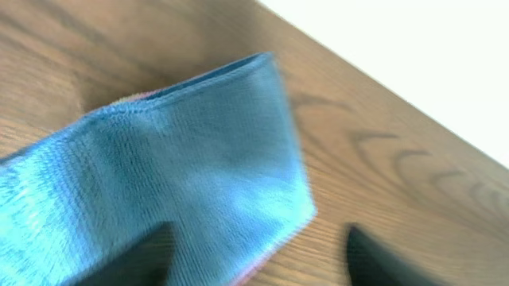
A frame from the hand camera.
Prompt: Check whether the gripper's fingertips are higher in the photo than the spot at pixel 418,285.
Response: Yes

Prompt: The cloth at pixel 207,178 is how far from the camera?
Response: 13.8 cm

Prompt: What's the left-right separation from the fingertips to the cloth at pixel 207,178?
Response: Left 2.5 cm

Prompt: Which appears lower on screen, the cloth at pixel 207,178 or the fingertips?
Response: The fingertips

